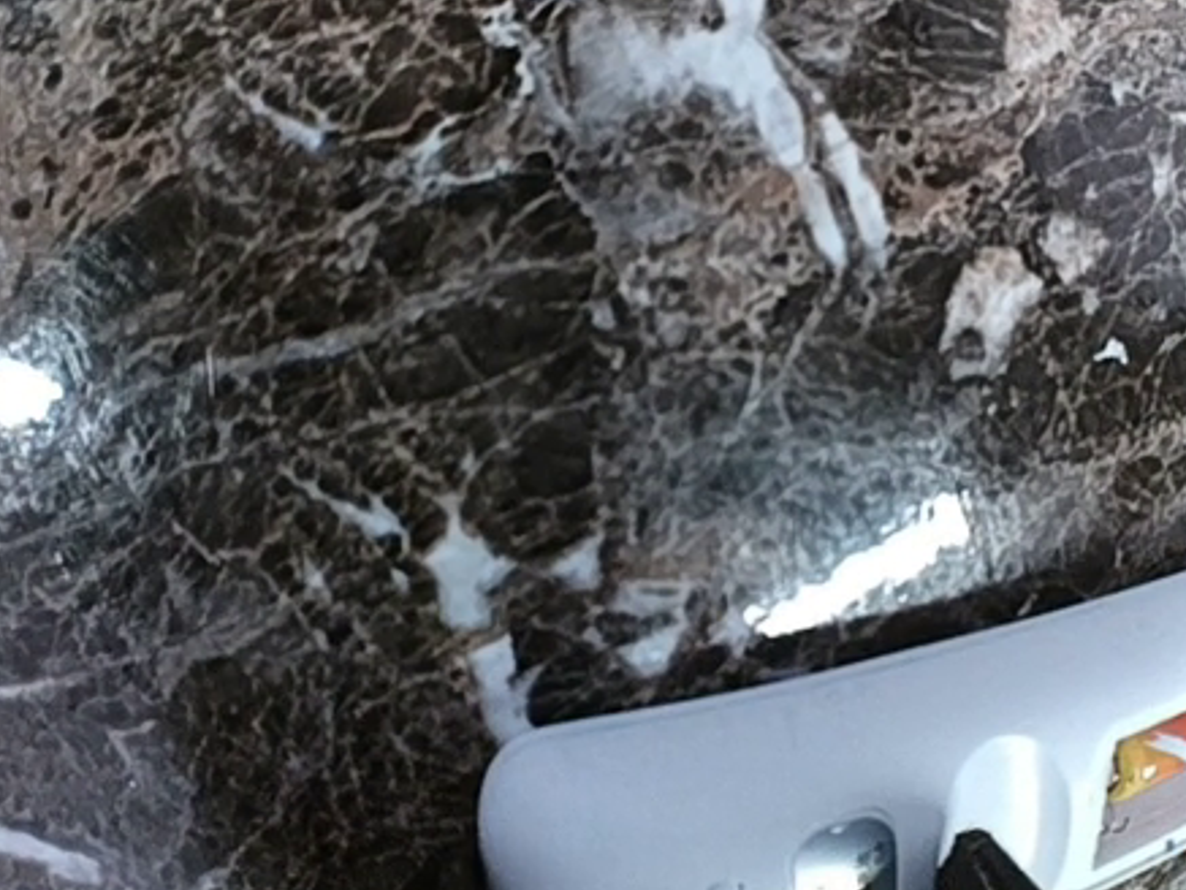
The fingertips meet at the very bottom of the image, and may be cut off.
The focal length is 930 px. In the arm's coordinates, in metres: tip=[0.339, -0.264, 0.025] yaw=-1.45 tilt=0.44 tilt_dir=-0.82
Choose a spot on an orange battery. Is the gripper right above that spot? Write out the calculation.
Orange battery: at (1160, 752)
Spot straight below the gripper: (715, 884)
Error right in the image ≈ 0.059 m
Error up in the image ≈ 0.004 m
Image right, in the arm's axes = (cos(yaw), sin(yaw)) = (cos(-1.45), sin(-1.45)) = (0.121, -0.993)
Image up, in the arm's axes = (-sin(yaw), cos(yaw)) = (0.993, 0.121)
Move = error right * image right + error up * image up = 0.059 * (0.121, -0.993) + 0.004 * (0.993, 0.121) = (0.011, -0.058) m
Target = tip + move = (0.339, -0.264) + (0.011, -0.058) = (0.350, -0.322) m
Distance to move = sqrt(0.011^2 + (-0.058)^2) = 0.059 m
Lined up (within 0.02 m)? 0.059 >= 0.02, so no
